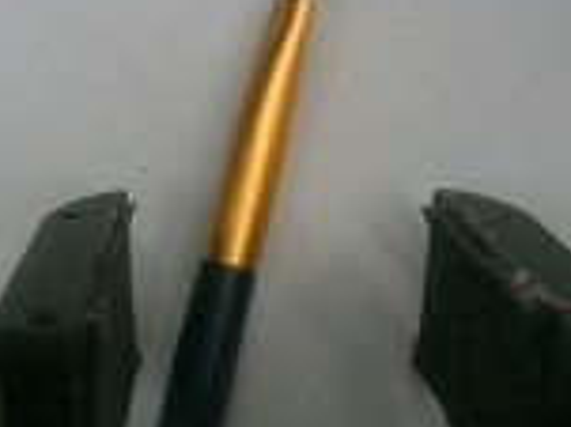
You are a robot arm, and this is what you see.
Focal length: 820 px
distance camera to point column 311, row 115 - 0.113 meters
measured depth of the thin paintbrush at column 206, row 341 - 0.103 meters
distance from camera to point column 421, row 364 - 0.107 meters
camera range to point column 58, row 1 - 0.113 meters
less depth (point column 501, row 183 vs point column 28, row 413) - point column 28, row 413
